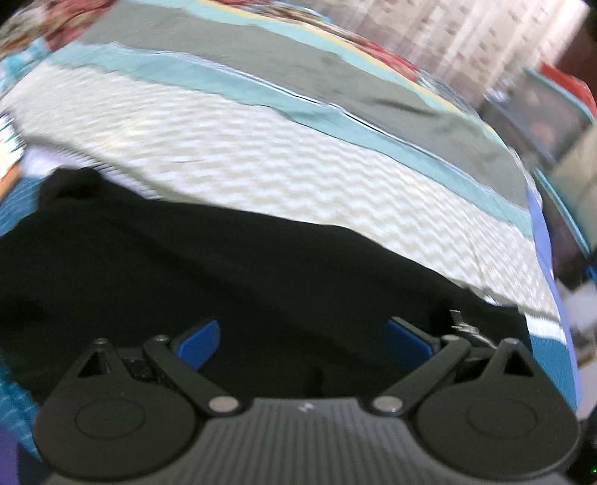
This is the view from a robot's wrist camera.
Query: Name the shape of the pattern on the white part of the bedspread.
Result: It is a zigzag pattern.
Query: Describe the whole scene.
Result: A black garment is spread across a bed covered with a striped bedspread in white, grey and light blue. A dark gripper with blue pads reaches in from the bottom of the view. A patterned curtain and some stacked containers can be seen in the background.
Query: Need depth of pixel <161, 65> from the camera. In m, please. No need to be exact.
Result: 0.40 m
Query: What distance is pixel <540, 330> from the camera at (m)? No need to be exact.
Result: 0.36 m
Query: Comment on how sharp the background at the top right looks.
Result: The background at the top right is blurry and out of focus.
